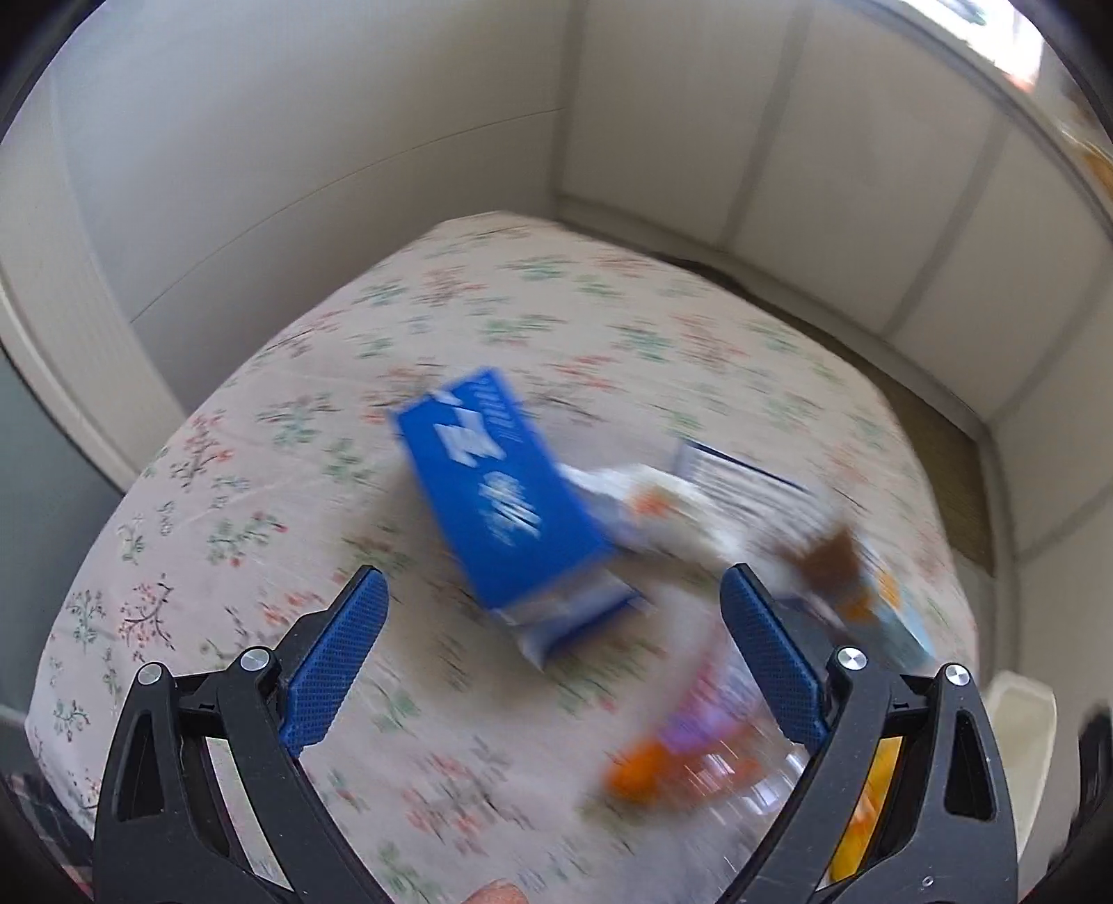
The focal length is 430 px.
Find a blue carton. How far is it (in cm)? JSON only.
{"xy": [512, 519], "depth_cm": 16.7}
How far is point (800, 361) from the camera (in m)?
0.297
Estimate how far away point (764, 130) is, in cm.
52.5
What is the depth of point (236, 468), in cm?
20.4
